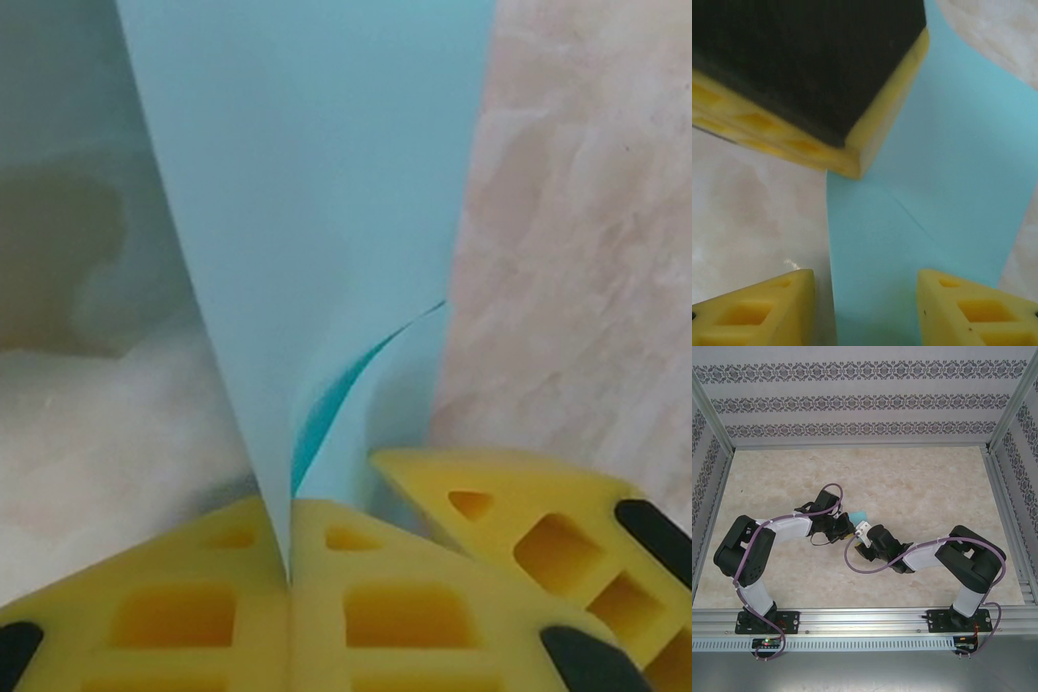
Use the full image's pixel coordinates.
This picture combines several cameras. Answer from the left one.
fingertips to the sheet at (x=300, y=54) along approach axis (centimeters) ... 3.8
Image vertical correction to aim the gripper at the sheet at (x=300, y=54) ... up
